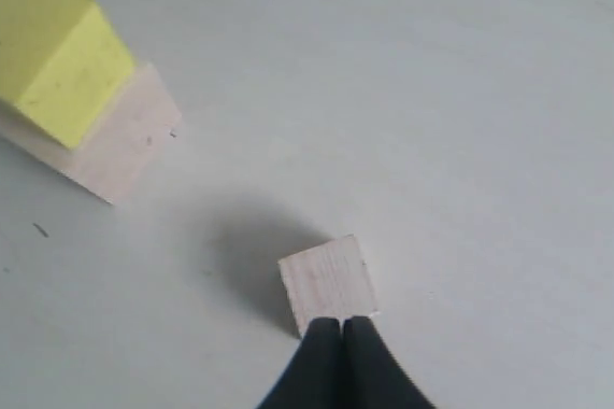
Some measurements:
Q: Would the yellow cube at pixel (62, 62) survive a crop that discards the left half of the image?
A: no
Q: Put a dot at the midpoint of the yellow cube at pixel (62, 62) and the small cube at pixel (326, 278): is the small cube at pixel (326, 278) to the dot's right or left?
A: right
